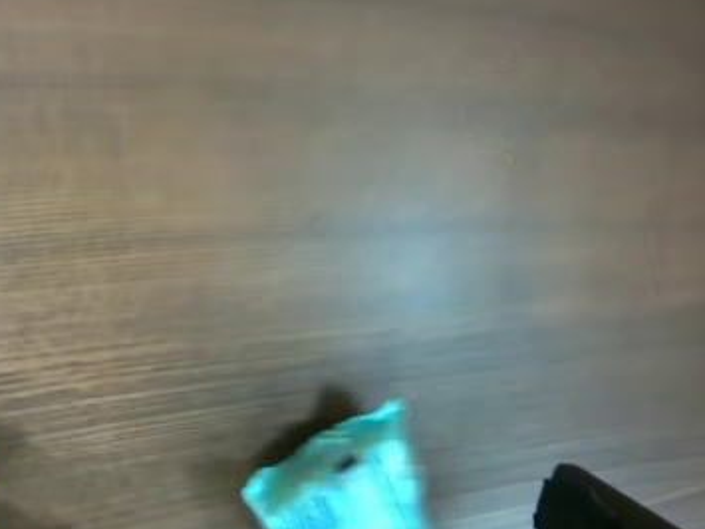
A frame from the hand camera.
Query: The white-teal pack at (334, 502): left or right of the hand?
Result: Right, no doubt.
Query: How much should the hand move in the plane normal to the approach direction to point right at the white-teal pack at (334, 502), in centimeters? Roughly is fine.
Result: Shift 3cm right and 12cm down.
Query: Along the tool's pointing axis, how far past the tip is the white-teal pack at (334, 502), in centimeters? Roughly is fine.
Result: Roughly 12cm ahead of the tips.
